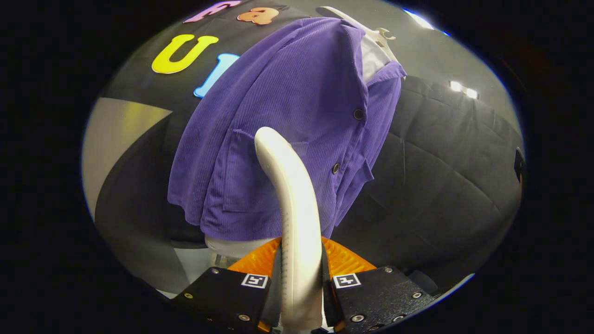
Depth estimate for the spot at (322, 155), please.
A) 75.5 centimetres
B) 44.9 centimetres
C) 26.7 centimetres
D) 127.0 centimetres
C)
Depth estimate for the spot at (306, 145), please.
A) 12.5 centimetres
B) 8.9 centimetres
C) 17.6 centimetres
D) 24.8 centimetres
D)
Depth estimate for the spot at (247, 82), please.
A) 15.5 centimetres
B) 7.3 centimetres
A)
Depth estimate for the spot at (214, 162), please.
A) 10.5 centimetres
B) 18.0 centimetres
B)
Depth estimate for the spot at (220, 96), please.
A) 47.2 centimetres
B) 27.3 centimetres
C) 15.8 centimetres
C)
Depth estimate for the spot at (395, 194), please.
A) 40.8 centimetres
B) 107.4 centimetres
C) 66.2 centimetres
C)
